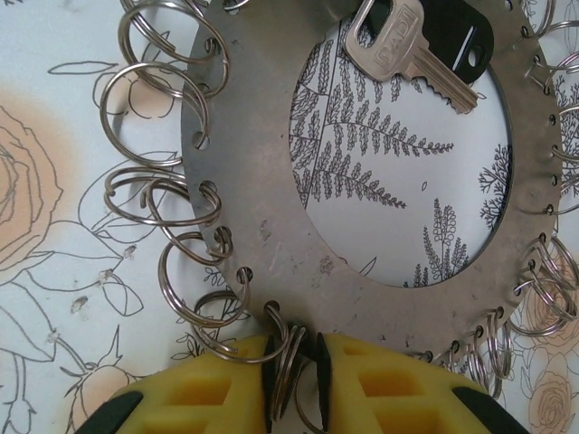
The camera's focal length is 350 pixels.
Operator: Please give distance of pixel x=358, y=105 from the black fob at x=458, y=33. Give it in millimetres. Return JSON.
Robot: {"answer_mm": 43}
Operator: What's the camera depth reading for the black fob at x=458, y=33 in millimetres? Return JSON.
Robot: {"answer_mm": 111}
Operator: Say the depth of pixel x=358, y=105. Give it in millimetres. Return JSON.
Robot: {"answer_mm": 104}
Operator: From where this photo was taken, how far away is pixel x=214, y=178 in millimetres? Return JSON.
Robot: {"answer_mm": 86}
